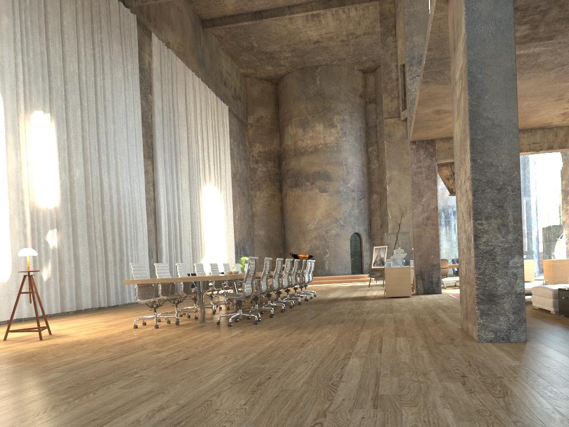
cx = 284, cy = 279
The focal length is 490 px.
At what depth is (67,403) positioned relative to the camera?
3.19m

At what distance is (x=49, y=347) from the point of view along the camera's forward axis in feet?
19.5

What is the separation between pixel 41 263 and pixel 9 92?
3.43 m

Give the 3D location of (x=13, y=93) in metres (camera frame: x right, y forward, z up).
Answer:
(-5.40, 9.72, 3.70)

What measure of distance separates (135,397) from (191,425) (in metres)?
0.83

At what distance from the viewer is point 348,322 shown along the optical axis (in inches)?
278

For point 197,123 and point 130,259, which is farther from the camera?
point 197,123

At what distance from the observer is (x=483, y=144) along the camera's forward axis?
15.5 feet

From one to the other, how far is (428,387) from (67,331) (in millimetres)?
6220

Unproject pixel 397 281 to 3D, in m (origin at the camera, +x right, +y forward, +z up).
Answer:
(2.66, 11.53, -0.03)

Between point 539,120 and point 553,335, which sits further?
point 539,120

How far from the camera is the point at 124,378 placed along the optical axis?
388 cm

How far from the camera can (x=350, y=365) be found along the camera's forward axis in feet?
13.0

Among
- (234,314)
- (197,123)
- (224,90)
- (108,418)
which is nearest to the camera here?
(108,418)

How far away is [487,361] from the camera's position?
386 cm

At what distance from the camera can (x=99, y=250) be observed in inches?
488

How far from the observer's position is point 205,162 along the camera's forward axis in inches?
783

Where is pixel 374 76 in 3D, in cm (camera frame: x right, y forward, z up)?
(505, 2733, 1136)

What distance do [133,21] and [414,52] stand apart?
8.41m

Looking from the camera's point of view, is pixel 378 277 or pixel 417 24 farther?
pixel 378 277

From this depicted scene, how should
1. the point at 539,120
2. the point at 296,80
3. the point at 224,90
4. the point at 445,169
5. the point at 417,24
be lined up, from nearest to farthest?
the point at 539,120 < the point at 417,24 < the point at 445,169 < the point at 224,90 < the point at 296,80

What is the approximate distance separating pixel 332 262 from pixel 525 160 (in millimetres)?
12402

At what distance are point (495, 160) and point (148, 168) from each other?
41.9ft
